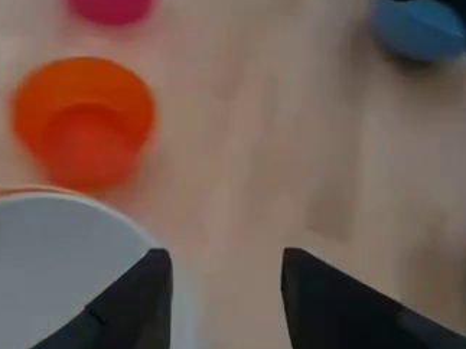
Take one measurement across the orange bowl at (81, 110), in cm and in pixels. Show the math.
Real size: about 11.5 cm
Edges: (12, 124), (153, 124)
Size in pixels = 153 - 12 = 141 px
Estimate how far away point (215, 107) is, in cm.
46.3
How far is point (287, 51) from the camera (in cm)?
52.2
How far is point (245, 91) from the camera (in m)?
0.481
